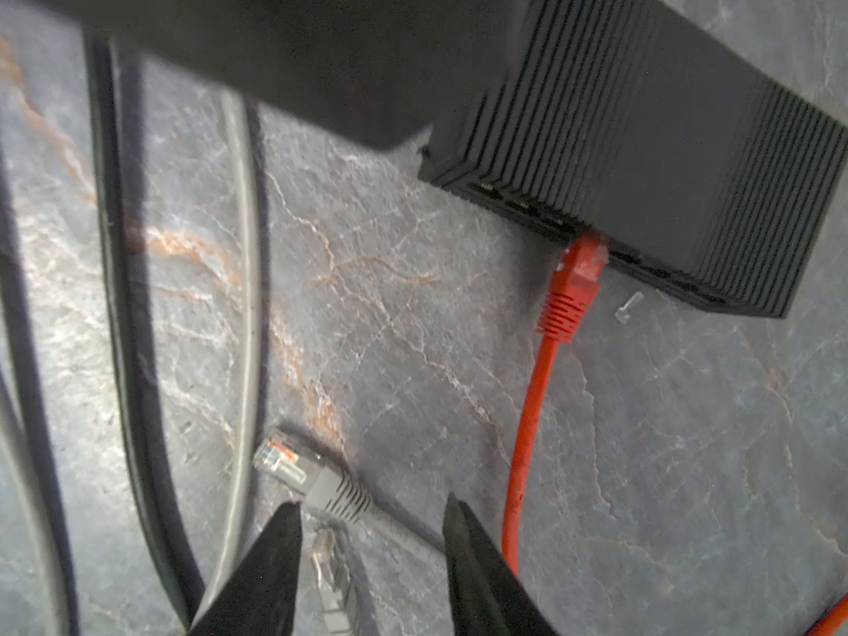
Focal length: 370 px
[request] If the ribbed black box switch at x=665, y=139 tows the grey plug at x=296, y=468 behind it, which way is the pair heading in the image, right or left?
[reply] right
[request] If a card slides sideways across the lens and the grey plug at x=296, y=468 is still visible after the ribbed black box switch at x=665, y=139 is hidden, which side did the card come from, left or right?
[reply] right
